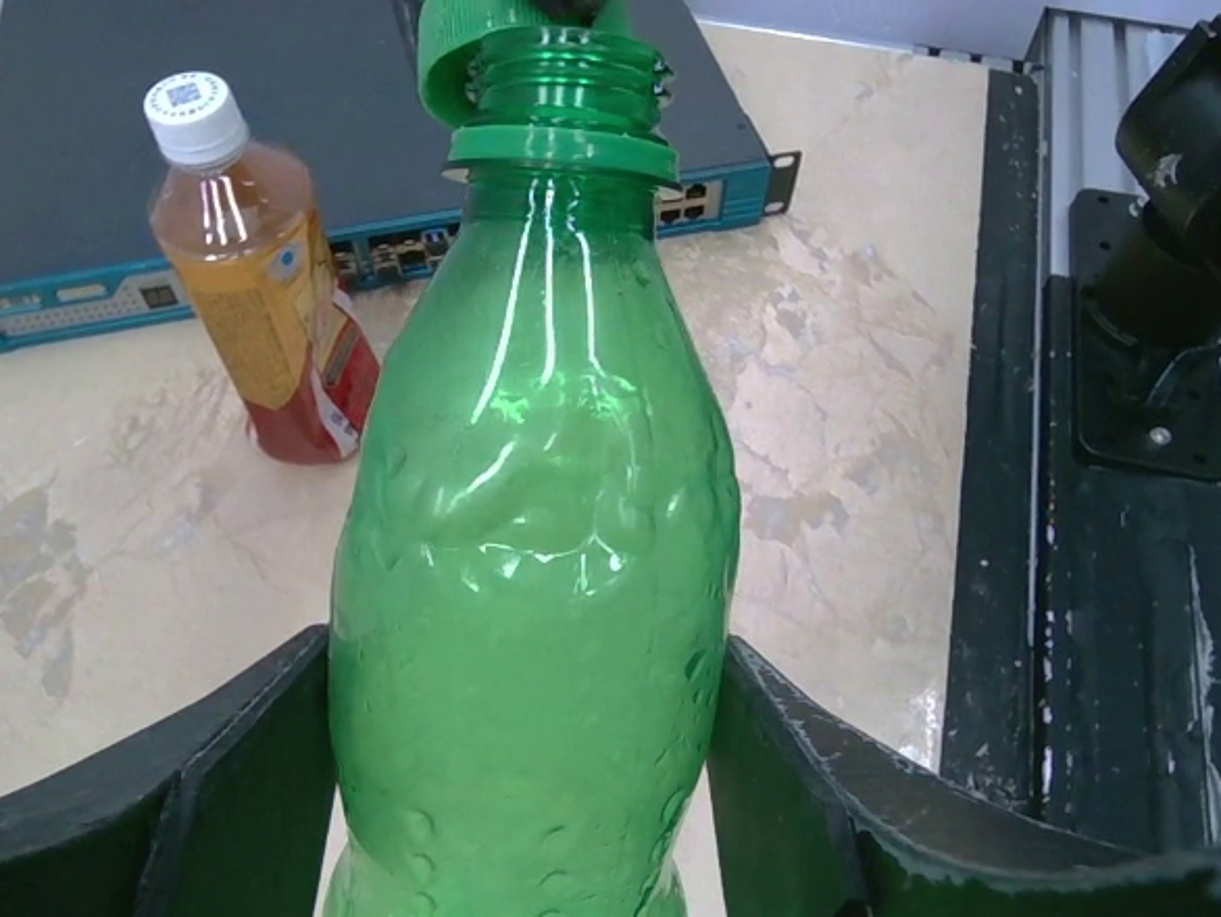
<question>In physical terms, which is narrower: the cap at pixel <188, 105> or the bottle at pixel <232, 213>? Format: JSON</question>
<answer>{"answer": "cap"}</answer>
<question>Where the bottle at pixel <232, 213> currently is, that's where the cap at pixel <188, 105> should go; what's the move in the camera's left/right, up/down and forward/back directions? Report lengths in centimetres. Count right and down and forward as positive. Format: JSON</question>
<answer>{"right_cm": 0.8, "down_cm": 3.1, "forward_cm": 2.1}</answer>
